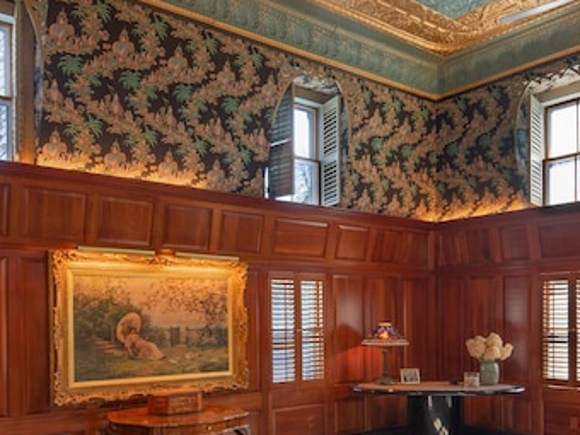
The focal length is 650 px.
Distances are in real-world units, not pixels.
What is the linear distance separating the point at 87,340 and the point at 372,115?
4.22m

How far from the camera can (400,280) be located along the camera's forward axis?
778 cm

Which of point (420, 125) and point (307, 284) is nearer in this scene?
point (307, 284)

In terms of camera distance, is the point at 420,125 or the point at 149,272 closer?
the point at 149,272

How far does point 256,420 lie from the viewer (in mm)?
6438

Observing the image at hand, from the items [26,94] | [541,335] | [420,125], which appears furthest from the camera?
[420,125]

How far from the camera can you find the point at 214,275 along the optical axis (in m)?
6.26

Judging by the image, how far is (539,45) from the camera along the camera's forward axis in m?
7.35

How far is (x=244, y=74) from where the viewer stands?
680 centimetres

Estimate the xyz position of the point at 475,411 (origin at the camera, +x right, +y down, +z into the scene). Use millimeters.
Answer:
(2205, 2317, 7498)

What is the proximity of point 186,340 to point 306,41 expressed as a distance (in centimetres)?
347

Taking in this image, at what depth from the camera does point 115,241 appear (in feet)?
19.0

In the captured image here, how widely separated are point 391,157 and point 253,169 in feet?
6.87

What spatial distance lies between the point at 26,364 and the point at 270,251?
2.48 m

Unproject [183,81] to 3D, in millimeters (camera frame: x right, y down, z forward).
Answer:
(-989, -1276, 6395)

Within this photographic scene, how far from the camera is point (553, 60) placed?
721 cm

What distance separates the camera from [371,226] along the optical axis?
7442mm

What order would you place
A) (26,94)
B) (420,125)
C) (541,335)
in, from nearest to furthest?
(26,94) < (541,335) < (420,125)

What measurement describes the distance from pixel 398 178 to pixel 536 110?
182cm

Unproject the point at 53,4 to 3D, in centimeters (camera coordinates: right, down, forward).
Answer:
(-194, -176, 578)

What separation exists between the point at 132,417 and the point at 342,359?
271cm

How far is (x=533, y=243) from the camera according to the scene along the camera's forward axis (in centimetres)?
699

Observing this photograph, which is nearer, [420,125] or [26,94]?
[26,94]
